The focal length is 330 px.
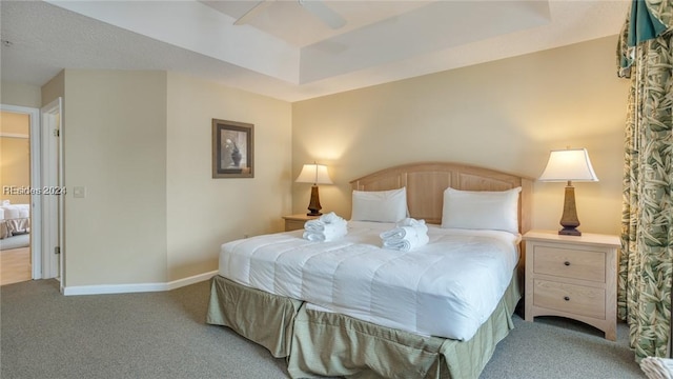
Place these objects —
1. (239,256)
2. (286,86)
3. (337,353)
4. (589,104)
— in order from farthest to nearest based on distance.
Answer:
1. (286,86)
2. (589,104)
3. (239,256)
4. (337,353)

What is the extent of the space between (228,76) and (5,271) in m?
4.00

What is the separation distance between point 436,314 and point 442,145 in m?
2.50

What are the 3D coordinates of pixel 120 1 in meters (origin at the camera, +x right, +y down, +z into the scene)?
(-1.72, -1.49, 2.62)

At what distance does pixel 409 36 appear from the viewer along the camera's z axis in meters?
3.30

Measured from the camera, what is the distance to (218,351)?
2.31 metres

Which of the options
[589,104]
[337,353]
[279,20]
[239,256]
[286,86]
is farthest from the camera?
[286,86]

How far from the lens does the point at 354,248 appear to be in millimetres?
2359

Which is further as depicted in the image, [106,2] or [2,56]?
[2,56]

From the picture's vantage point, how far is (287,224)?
14.5 ft

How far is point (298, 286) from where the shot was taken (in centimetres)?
214

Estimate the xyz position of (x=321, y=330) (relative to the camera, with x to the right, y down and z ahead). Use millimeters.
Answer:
(-93, 858, 2014)

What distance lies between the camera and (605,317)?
2.41m

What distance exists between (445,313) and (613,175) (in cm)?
236

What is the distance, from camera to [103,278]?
359cm

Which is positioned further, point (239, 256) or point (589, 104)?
point (589, 104)

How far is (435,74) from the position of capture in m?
3.76

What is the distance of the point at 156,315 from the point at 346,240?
6.07 ft

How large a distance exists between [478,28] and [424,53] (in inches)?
20.1

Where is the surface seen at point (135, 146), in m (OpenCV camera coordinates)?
(-2.22, -0.47, 3.64)

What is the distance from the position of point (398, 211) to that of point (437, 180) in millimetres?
568

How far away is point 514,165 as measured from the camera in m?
3.33
